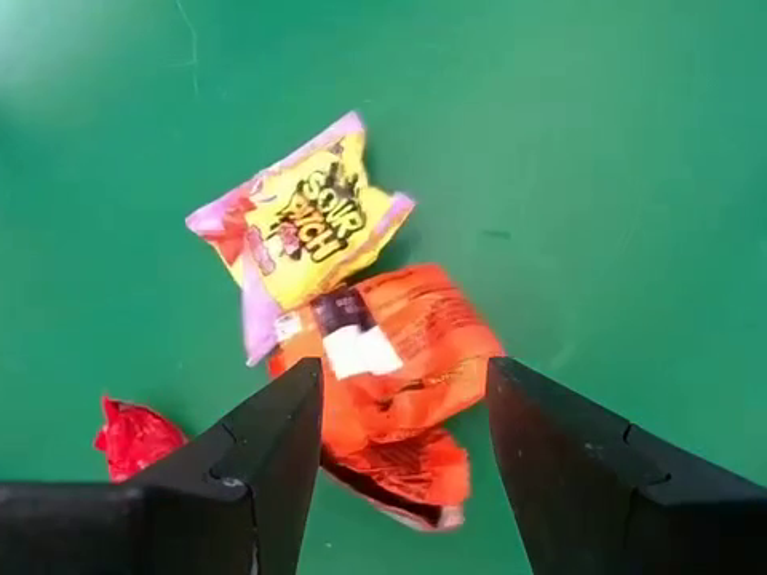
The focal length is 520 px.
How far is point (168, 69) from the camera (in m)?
0.227
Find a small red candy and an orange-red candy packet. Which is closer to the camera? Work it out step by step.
Small red candy: at (136, 435), depth: about 18.2 cm
Orange-red candy packet: at (393, 360), depth: about 14.2 cm
Depths: 14.2 < 18.2
Closer: orange-red candy packet
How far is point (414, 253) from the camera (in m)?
0.192
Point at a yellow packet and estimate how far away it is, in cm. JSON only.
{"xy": [302, 216], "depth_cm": 17.9}
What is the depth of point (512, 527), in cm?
16.9
